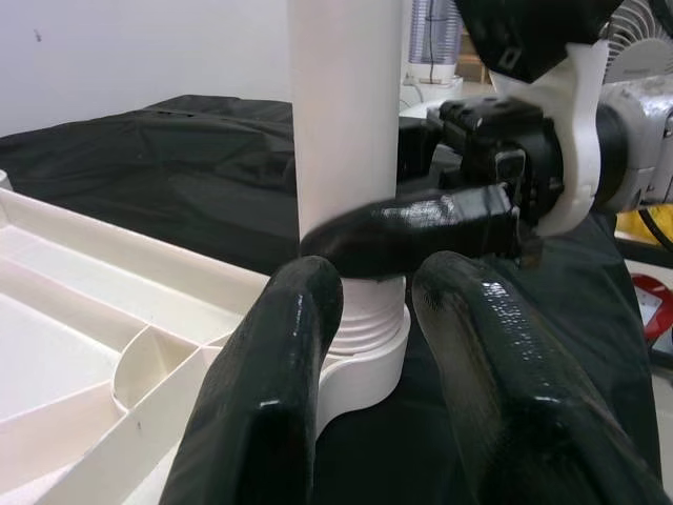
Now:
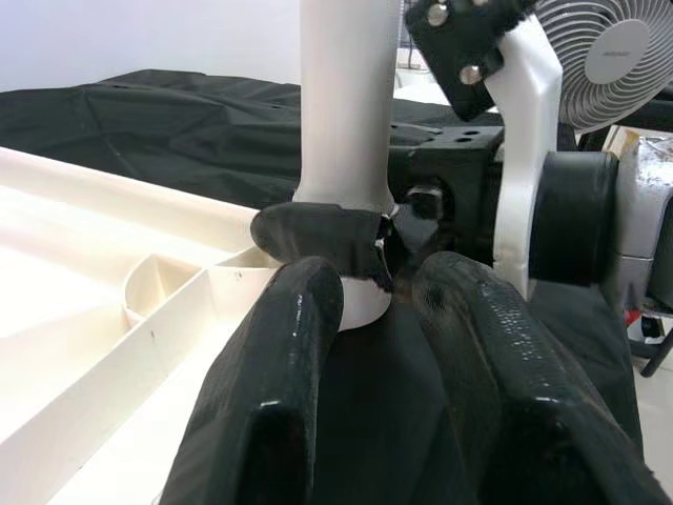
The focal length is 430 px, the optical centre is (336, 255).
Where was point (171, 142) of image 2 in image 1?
[218, 168]
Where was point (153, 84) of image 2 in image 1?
[194, 112]
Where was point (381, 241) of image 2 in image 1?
moved
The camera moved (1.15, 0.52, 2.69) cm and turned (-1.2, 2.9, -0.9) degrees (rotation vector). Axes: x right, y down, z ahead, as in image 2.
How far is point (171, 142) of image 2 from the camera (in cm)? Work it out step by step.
Match in image 1: (218, 168)
Lens distortion: small
Without the rotation = (218, 168) rotated by (1.2, -2.9, 0.9) degrees = (195, 155)
Disparity in x = 195 − 171 = 24 px
Pixels from centre = 195 − 336 = -141 px
Depth = (focal length × move right − pixels from centre × move ahead) / disparity = (430 × 1.15 − (-141) × 2.69) / 24 = (494.5 − (-379.29)) / 24 = 873.79 / 24 = 36.4 cm
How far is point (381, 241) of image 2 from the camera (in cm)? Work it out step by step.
Match in image 1: it moved, so can't triangulate
Estimated depth ≈ 13.6 cm
